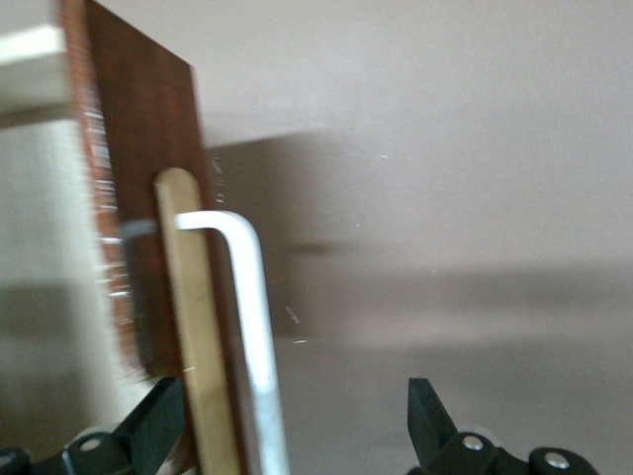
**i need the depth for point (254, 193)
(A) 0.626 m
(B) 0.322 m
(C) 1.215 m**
(B)

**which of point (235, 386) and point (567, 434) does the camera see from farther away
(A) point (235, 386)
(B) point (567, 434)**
(B)

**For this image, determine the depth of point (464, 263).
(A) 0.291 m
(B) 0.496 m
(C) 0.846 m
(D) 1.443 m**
(A)

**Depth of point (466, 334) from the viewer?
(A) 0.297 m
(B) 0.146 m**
(A)

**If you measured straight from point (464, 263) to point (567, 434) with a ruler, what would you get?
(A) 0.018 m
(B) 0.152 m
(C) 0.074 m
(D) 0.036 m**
(B)

